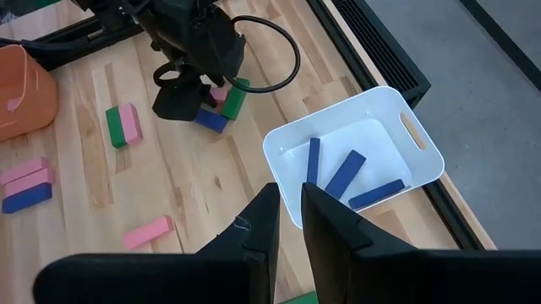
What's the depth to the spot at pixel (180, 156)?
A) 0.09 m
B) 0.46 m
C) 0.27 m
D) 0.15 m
B
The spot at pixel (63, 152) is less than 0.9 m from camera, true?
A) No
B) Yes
B
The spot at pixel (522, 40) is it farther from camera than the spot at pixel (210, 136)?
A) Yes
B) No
A
